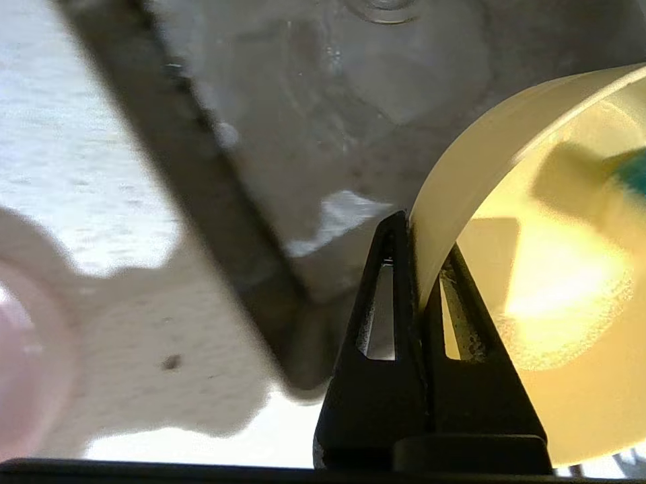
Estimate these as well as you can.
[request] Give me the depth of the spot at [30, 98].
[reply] About 23 cm from the camera.
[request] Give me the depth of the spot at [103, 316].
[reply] About 23 cm from the camera.
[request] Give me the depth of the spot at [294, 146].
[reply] About 46 cm from the camera.
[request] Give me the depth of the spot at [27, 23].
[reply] About 24 cm from the camera.
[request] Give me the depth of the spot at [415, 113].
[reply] About 46 cm from the camera.
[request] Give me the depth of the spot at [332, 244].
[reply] About 45 cm from the camera.
